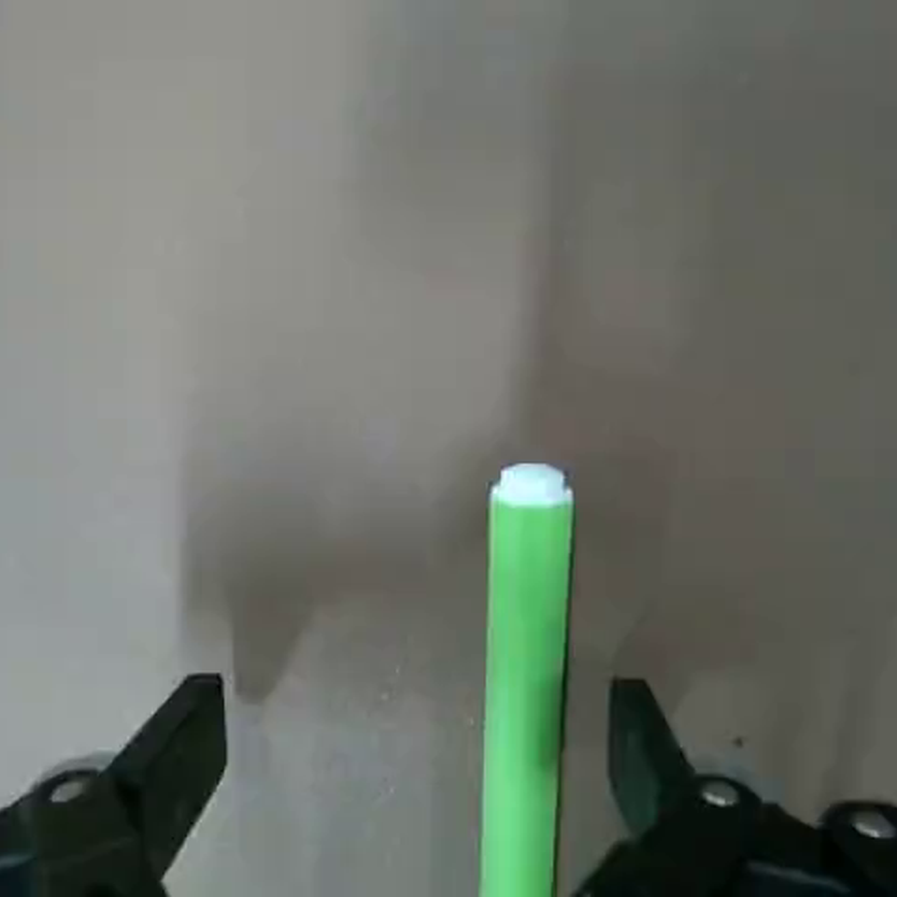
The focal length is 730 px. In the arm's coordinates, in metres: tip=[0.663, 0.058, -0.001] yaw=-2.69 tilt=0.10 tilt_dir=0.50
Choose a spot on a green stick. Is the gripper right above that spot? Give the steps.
Green stick: pixel (527, 675)
Where the gripper would land: (420, 693)
Offset right in the picture ≈ 0.024 m
Offset up in the picture ≈ 0.007 m
Picture right, in the arm's axes = (cos(yaw), sin(yaw)) = (cos(-2.69), sin(-2.69)) = (-0.900, -0.436)
Picture up, in the arm's axes = (-sin(yaw), cos(yaw)) = (0.436, -0.900)
Move = offset right × picture right + offset up × picture up = 0.024 × (-0.900, -0.436) + 0.007 × (0.436, -0.900) = (-0.019, -0.017) m
Goal = tip + move = (0.663, 0.058) + (-0.019, -0.017) = (0.644, 0.041) m
Distance to move = √((-0.019)² + (-0.017)²) = 0.025 m
Lined up (within 0.02 m)? 0.025 ≥ 0.02, so no
